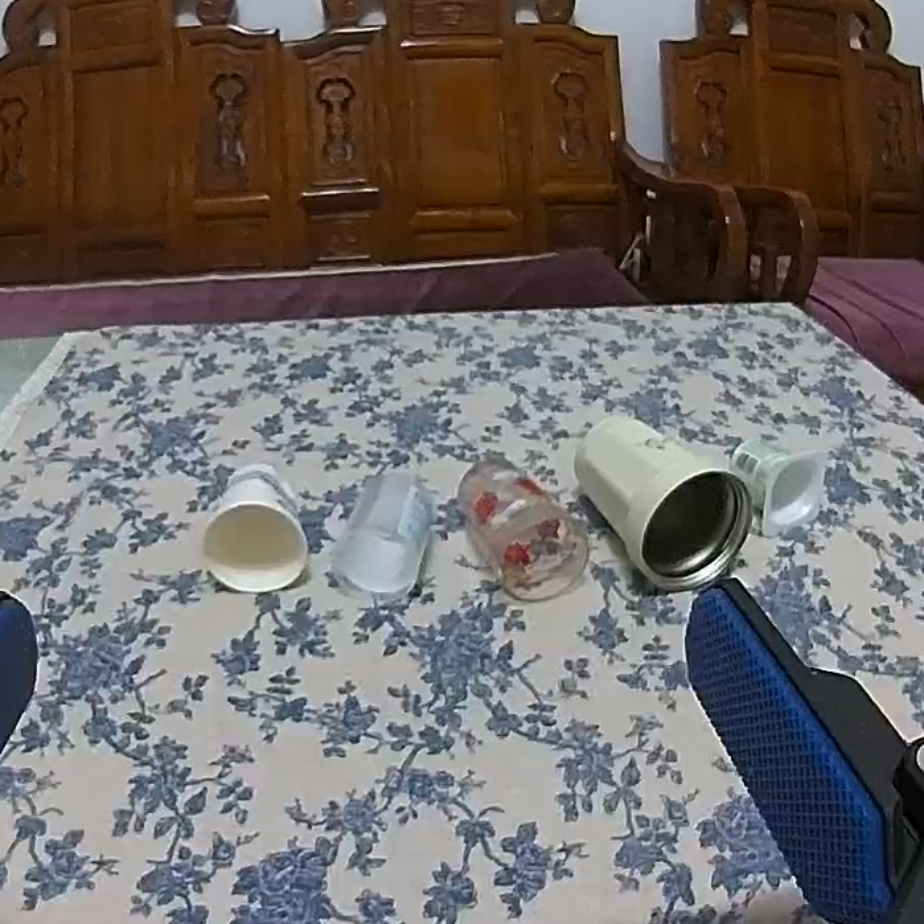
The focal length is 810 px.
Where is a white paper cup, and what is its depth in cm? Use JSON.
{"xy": [250, 537], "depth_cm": 53.6}
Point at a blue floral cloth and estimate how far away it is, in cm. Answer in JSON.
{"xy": [464, 810], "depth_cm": 37.0}
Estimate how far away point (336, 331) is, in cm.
99.5
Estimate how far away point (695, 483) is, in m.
0.545
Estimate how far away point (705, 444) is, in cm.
70.2
